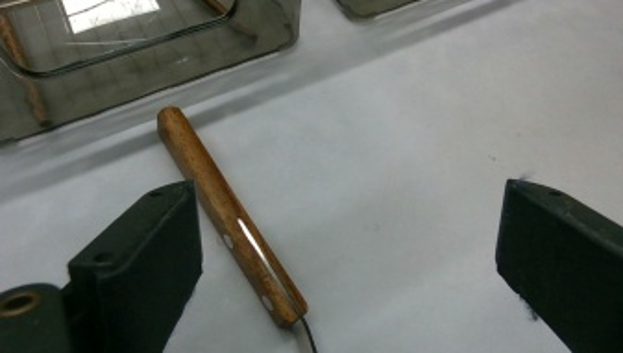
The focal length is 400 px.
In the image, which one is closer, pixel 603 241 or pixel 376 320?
pixel 603 241

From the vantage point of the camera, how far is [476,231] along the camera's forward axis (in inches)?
6.61

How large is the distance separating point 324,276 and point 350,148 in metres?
0.059

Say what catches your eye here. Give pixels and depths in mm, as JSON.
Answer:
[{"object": "wooden-handled utensil", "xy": [226, 213], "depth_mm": 150}]

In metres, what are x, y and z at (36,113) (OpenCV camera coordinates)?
(-0.108, -0.025, 0.158)

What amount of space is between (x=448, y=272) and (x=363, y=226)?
0.038 m

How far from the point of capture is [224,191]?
0.153 meters

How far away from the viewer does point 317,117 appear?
7.39 inches

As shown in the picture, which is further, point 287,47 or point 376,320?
point 287,47

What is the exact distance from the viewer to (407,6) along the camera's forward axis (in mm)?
225

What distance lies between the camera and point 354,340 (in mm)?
145

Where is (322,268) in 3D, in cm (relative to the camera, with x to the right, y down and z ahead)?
(0.4, 3.6, 15.6)

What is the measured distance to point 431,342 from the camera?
5.78 inches

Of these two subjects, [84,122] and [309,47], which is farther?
[309,47]

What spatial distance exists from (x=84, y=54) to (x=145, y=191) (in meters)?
0.079

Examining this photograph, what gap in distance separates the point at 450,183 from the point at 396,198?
26 millimetres

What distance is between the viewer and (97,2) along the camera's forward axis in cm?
20.6

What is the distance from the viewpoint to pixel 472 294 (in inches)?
6.14
